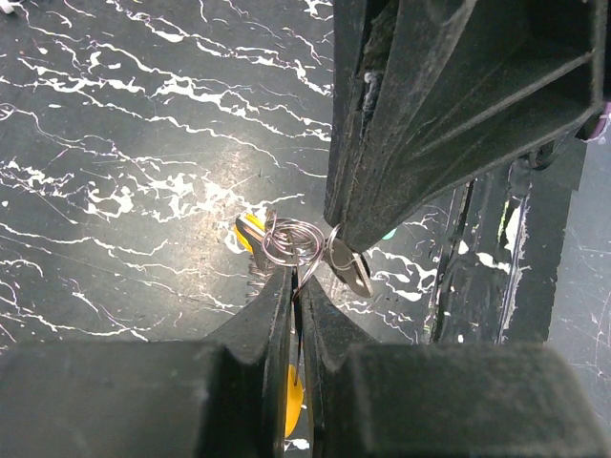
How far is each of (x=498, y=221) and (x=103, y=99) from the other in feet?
1.41

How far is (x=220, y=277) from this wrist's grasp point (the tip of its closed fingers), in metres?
0.22

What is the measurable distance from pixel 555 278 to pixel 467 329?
0.395ft

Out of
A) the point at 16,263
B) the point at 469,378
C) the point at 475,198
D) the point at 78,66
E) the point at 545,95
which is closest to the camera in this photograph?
the point at 469,378

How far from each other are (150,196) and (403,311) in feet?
0.89

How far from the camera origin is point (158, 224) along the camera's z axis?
13.80 inches

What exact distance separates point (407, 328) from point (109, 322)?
27.9 centimetres

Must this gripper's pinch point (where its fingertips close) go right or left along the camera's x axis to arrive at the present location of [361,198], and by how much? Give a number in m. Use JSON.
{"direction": "right", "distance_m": 0.020}

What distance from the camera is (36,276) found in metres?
0.33

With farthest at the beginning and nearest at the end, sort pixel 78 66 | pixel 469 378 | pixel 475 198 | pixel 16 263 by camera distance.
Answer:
pixel 475 198 > pixel 78 66 > pixel 16 263 > pixel 469 378

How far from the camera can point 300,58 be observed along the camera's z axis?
0.40 m

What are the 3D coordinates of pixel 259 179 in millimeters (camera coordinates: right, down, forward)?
(-39, -51, 373)

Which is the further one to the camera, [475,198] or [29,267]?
[475,198]

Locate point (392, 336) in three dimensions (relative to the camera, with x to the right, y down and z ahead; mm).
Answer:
(93, 103, 367)

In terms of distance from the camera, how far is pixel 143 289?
0.34 m

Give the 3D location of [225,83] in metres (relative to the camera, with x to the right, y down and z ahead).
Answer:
(-0.075, -0.153, 0.385)

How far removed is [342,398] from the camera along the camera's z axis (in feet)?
0.14

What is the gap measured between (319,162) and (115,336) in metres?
0.25

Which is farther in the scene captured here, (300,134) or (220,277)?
(300,134)

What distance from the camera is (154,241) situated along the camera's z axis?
1.139ft

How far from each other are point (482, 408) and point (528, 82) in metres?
0.09

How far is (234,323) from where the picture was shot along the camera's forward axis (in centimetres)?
9.1

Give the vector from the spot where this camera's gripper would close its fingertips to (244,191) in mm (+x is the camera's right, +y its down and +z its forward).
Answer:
(-51, -59, 219)

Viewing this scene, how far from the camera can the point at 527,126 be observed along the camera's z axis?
0.352ft

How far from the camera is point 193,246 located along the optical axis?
352 mm

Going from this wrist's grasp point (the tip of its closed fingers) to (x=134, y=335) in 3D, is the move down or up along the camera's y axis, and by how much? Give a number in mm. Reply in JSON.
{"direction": "down", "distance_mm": 73}

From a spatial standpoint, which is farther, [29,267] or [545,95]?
[29,267]
